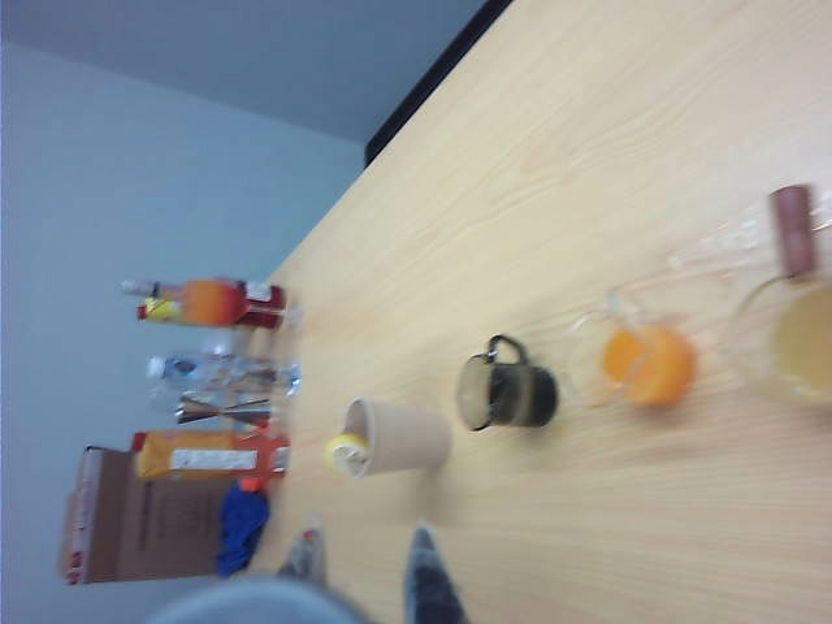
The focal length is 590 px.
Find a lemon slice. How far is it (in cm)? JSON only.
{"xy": [347, 451], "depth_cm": 58.3}
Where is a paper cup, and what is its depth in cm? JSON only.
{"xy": [406, 436], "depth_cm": 56.0}
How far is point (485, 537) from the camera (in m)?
0.523
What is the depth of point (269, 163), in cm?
259.0
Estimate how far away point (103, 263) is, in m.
2.032
